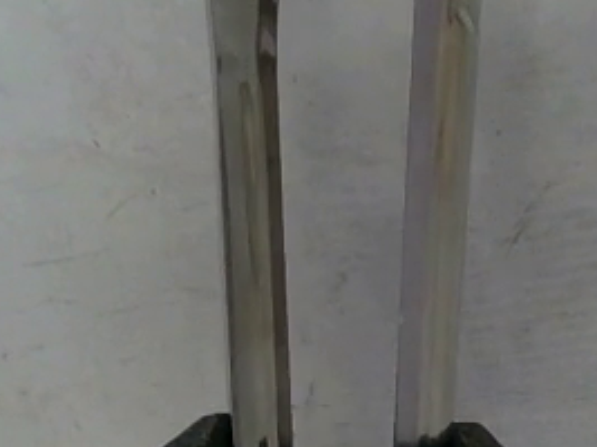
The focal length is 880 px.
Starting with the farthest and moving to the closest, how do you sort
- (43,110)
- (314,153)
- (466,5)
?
1. (43,110)
2. (314,153)
3. (466,5)

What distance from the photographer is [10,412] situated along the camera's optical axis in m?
0.258

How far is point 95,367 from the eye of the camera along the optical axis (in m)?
0.242

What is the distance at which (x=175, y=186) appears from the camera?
0.220m

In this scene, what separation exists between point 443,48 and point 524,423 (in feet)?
0.282

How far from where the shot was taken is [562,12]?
0.177 metres

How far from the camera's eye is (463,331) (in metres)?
0.199

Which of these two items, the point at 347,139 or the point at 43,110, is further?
the point at 43,110

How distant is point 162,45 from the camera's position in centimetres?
21.3

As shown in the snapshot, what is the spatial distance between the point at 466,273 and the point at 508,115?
0.118 feet

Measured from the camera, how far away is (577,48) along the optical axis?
0.580ft

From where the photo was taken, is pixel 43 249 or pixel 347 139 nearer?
pixel 347 139

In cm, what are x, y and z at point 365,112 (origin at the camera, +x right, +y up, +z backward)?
(1.5, 2.4, -19.7)

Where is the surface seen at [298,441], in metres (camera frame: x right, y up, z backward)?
(0.000, -0.056, -0.222)

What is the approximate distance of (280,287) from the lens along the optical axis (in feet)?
0.696

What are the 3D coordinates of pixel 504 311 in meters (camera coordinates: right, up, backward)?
(0.046, -0.020, -0.194)

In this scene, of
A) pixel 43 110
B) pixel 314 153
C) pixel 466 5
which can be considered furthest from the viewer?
pixel 43 110

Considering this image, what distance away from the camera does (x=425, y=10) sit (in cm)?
18.7

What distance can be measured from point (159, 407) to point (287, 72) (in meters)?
0.097

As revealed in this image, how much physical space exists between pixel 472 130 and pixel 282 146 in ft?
0.145

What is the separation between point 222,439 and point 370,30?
0.324 feet

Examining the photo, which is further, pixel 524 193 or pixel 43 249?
pixel 43 249
